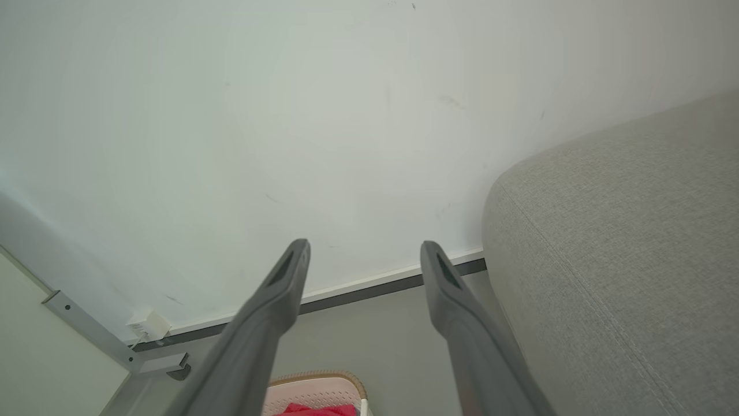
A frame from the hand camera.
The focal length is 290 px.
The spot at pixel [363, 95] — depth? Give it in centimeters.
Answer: 52.3 centimeters.
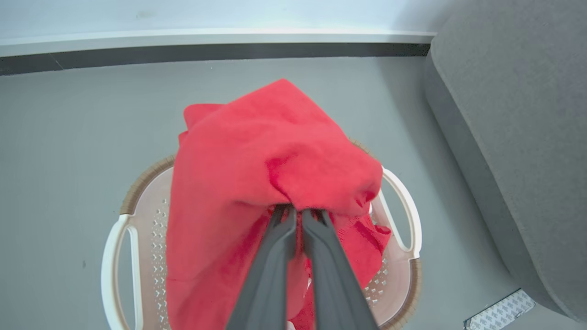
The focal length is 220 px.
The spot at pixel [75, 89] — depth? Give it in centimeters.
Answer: 40.5 centimeters.
